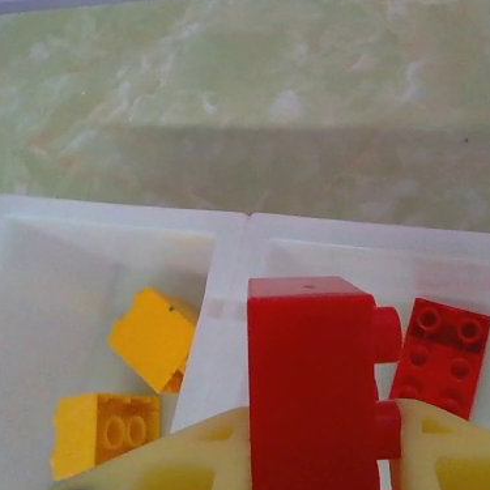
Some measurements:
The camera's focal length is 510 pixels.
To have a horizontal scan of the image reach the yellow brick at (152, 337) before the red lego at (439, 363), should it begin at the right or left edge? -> Left.
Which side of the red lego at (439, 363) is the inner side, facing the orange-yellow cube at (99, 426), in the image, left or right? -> Left.
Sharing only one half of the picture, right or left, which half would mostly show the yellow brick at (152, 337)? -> Left.
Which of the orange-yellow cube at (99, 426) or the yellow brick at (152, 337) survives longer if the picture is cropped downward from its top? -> The orange-yellow cube.
